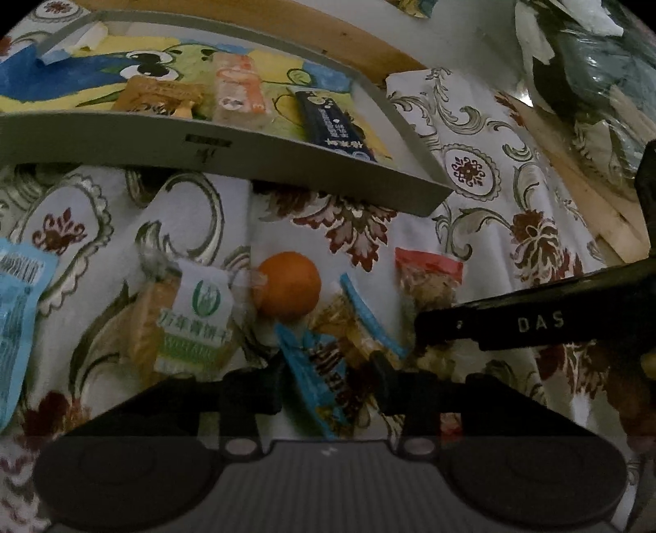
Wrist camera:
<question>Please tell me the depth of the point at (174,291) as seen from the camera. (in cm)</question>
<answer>~11.1 cm</answer>
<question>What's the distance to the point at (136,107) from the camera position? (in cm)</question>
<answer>~12.8 cm</answer>
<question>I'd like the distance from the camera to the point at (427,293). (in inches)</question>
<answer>~8.2 in</answer>
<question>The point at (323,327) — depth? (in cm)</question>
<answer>~16.2 cm</answer>
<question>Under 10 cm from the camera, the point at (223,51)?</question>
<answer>no</answer>
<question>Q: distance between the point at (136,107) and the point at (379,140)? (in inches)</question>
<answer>~9.2 in</answer>
